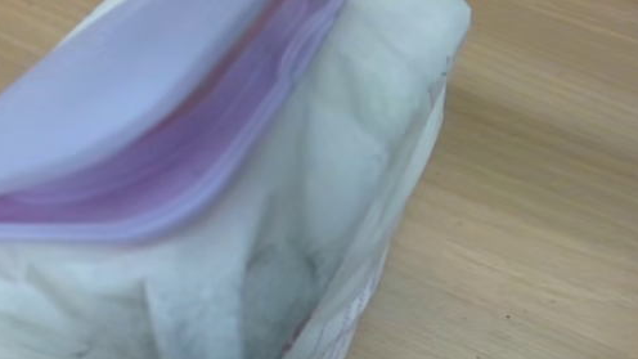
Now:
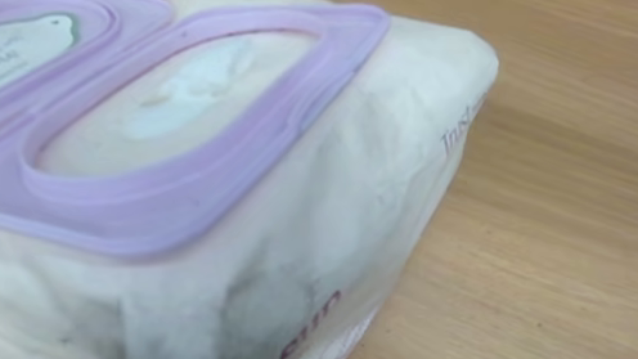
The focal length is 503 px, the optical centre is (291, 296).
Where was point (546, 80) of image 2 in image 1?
[520, 73]
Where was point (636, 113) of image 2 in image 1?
[608, 109]
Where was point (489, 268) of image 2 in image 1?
[459, 259]
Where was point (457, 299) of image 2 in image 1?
[425, 290]
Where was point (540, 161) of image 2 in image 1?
[513, 154]
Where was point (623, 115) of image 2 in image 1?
[596, 110]
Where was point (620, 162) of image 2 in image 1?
[592, 157]
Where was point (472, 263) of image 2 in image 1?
[442, 254]
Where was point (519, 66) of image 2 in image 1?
[494, 59]
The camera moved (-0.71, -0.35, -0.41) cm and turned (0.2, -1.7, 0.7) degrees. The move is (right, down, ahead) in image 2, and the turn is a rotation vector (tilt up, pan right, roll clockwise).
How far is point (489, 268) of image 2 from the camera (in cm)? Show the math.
Match in image 1: (459, 259)
Lens distortion: small
Without the rotation = (459, 259) rotated by (-0.2, 1.7, -0.7) degrees = (475, 258)
Parallax in x = 475 - 489 = -14 px
Pixels from centre = 475 - 291 = 184 px
Depth = (focal length * move right - pixels from centre * move ahead) / parallax = (503 * (-0.71) - 184 * (-0.41)) / (-14) = (-357.13 - (-75.44)) / (-14) = -281.69 / (-14) = 20.1 cm
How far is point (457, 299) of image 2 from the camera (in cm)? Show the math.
Match in image 1: (425, 290)
Lens distortion: small
Without the rotation = (425, 290) rotated by (-0.2, 1.7, -0.7) degrees = (441, 290)
Parallax in x = 441 - 457 = -16 px
Pixels from centre = 441 - 291 = 150 px
Depth = (focal length * move right - pixels from centre * move ahead) / parallax = (503 * (-0.71) - 150 * (-0.41)) / (-16) = (-357.13 - (-61.5)) / (-16) = -295.63 / (-16) = 18.5 cm
